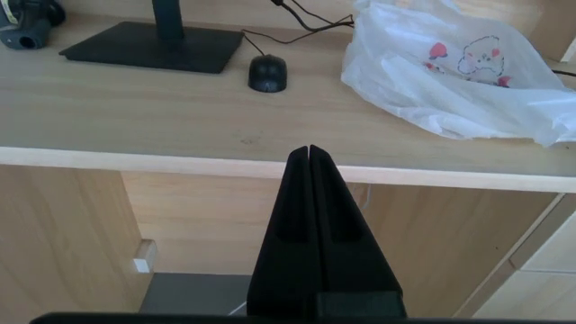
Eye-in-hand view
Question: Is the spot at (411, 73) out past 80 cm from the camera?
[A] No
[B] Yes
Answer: [A]

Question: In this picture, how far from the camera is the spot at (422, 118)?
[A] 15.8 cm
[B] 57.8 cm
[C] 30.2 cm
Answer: [C]

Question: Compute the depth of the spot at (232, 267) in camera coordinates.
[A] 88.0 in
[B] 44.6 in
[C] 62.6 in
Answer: [B]

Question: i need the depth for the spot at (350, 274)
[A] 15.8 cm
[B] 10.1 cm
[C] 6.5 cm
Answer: [C]

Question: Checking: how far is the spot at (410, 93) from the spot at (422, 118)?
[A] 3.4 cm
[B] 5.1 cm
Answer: [A]

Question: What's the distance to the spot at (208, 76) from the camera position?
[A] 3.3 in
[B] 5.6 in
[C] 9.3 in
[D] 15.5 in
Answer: [D]

